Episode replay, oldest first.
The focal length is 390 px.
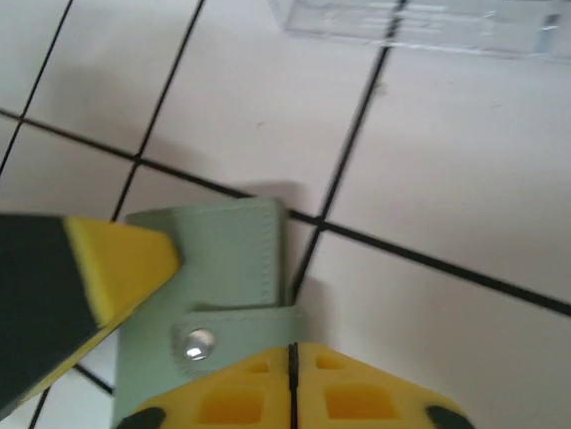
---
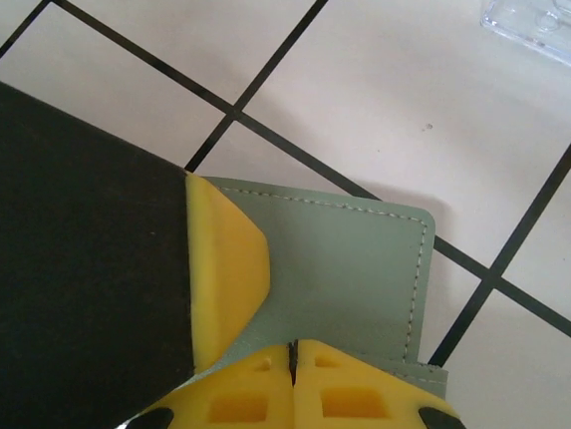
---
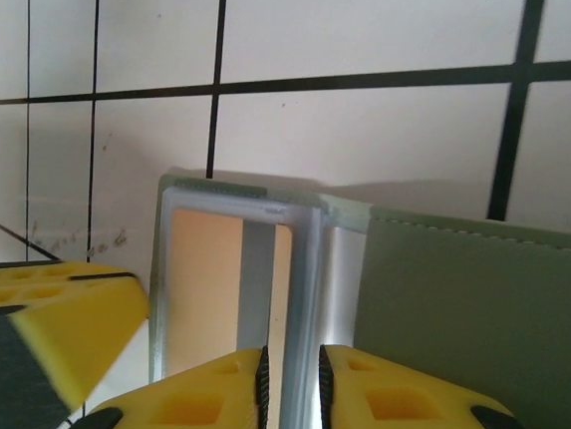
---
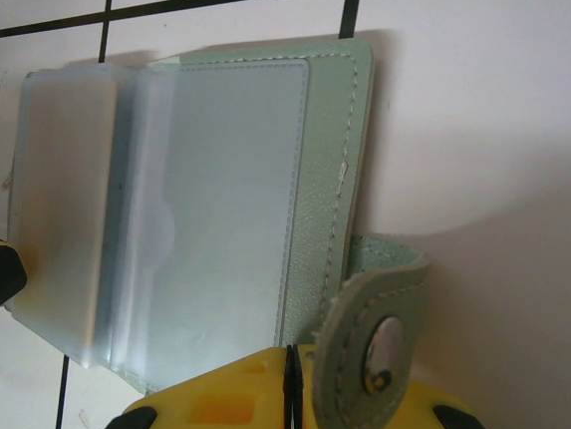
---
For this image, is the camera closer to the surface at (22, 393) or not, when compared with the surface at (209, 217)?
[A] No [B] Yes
[A] No
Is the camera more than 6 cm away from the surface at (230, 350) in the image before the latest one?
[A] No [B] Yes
[B] Yes
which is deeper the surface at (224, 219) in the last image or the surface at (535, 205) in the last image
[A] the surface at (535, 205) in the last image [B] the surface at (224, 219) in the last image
[B] the surface at (224, 219) in the last image
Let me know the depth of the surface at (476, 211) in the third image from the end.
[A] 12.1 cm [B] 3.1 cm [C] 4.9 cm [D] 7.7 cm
[A] 12.1 cm
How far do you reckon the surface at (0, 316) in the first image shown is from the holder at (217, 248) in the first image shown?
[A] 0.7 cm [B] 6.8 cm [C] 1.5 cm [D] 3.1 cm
[B] 6.8 cm
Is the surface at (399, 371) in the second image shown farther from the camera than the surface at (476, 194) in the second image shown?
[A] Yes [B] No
[B] No
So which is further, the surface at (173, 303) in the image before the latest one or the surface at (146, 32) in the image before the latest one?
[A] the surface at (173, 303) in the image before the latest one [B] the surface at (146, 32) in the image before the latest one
[B] the surface at (146, 32) in the image before the latest one
